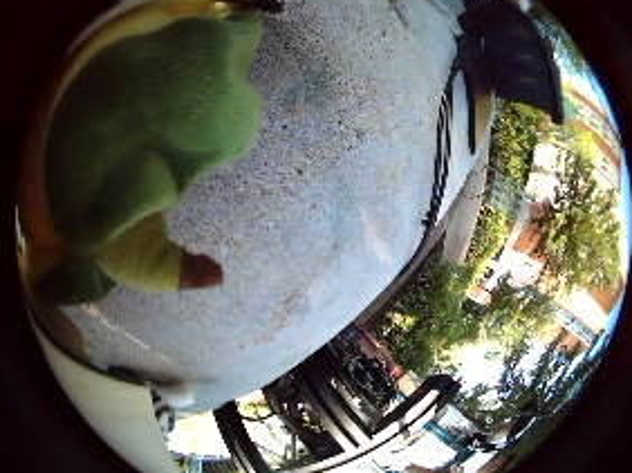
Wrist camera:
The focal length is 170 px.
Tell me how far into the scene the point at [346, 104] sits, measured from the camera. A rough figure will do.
around 76 millimeters

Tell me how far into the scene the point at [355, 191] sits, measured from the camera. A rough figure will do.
around 109 millimeters

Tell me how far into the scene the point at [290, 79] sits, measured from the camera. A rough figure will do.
around 57 millimeters

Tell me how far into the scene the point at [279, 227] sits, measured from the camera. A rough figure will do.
around 91 millimeters

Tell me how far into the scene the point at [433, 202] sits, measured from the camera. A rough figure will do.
around 169 millimeters

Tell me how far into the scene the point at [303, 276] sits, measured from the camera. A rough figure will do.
around 120 millimeters

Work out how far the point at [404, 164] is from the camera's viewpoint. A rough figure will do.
around 126 millimeters

